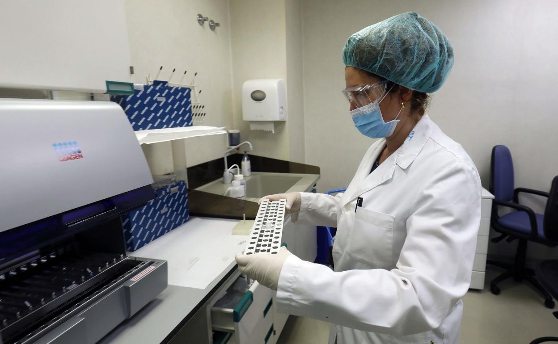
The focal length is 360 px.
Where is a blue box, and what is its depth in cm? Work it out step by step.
Position in the image: (157, 106)
Endpoints: (110, 99), (191, 107)
Apparent span = sqrt((191 - 110)**2 + (107 - 99)**2) = 81 px
Physical span ~ 27.8 cm
Distance = focal length * physical span / apparent span = 360 * 27.8 / 81 = 123.6 cm
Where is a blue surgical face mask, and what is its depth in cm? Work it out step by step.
Position in the image: (374, 120)
Endpoints: (350, 112), (395, 126)
Apparent span = sqrt((395 - 350)**2 + (126 - 112)**2) = 47 px
Physical span ~ 11.9 cm
Distance = focal length * physical span / apparent span = 360 * 11.9 / 47 = 91.1 cm
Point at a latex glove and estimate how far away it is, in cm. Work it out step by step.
Position in the image: (263, 266)
Endpoints: (238, 266), (282, 266)
Apparent span = 282 - 238 = 44 px
Physical span ~ 9.6 cm
Distance = focal length * physical span / apparent span = 360 * 9.6 / 44 = 78.5 cm
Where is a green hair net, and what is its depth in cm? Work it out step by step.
Position in the image: (403, 52)
Endpoints: (346, 43), (453, 60)
Apparent span = sqrt((453 - 346)**2 + (60 - 43)**2) = 108 px
Physical span ~ 25.1 cm
Distance = focal length * physical span / apparent span = 360 * 25.1 / 108 = 83.7 cm
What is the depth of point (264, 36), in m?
2.008
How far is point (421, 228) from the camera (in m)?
0.723
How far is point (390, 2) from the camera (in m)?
2.194
